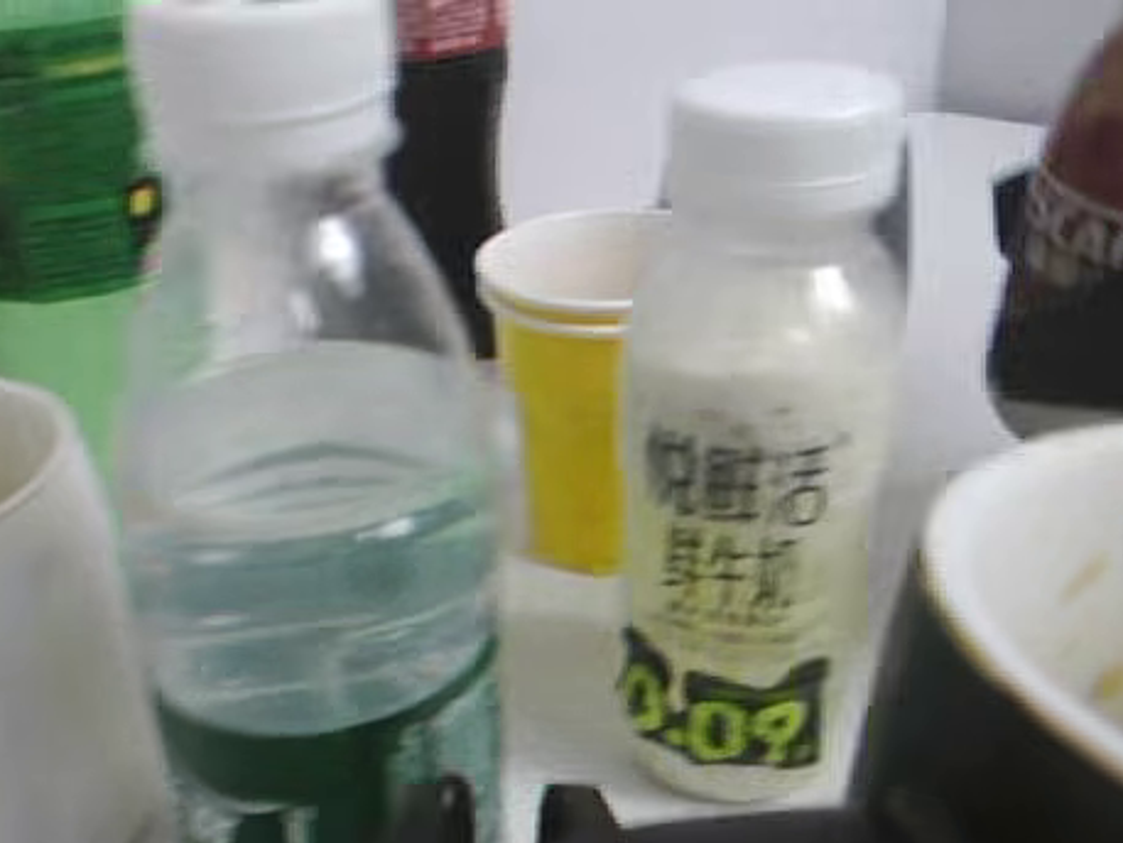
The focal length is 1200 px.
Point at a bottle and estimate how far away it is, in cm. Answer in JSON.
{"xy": [766, 324], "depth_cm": 21.1}
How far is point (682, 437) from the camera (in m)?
0.220
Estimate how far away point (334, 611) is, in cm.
16.9
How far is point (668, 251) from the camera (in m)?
0.223
